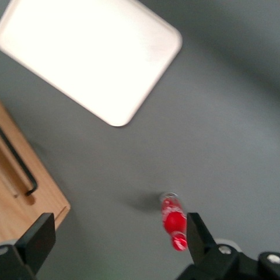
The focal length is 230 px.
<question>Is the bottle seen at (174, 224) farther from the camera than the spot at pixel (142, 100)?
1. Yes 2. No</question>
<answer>2. No</answer>
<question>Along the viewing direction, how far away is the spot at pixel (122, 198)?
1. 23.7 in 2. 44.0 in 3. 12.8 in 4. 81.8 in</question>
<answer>1. 23.7 in</answer>
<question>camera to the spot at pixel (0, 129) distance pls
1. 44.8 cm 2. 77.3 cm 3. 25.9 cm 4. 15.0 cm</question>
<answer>1. 44.8 cm</answer>
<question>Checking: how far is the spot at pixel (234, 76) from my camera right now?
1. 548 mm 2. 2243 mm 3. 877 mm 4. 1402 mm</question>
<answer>1. 548 mm</answer>
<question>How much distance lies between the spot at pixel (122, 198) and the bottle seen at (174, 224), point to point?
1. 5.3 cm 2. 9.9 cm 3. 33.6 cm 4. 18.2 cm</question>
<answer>4. 18.2 cm</answer>
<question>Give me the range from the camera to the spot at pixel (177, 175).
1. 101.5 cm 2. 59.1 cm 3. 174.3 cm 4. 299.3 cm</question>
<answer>2. 59.1 cm</answer>
